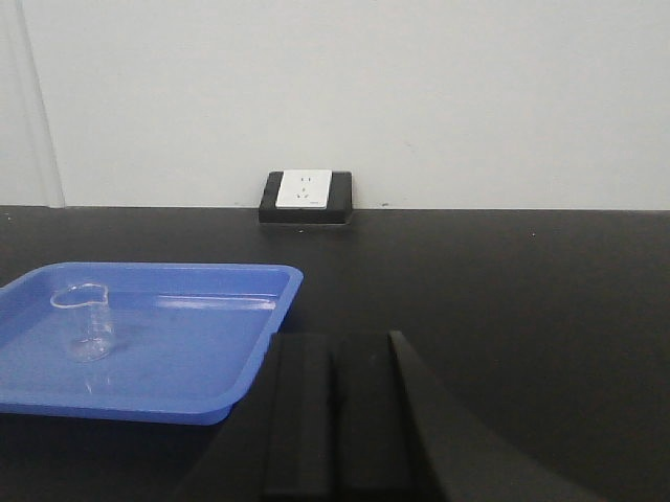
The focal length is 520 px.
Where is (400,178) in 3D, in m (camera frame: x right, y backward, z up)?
(0.112, -0.897, 0.098)

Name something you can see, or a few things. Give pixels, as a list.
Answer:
- beaker (87, 321)
- blue tray (252, 346)

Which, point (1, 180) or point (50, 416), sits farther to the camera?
point (1, 180)

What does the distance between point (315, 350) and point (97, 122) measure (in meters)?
0.985

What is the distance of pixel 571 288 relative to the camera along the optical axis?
0.584 metres

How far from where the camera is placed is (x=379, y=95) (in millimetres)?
857

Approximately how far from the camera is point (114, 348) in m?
0.503

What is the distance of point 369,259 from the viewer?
2.258 ft

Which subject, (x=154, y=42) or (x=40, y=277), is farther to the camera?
(x=154, y=42)

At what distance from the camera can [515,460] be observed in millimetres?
73

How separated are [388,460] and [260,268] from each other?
53.0 centimetres

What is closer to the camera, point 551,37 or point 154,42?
point 551,37

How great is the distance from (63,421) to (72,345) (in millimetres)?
120

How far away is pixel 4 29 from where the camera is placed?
928 mm

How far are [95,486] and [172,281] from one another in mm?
295

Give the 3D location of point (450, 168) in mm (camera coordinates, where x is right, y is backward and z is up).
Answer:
(194, -876, 111)

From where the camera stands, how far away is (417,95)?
0.846 m

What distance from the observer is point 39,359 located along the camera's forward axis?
0.490 metres
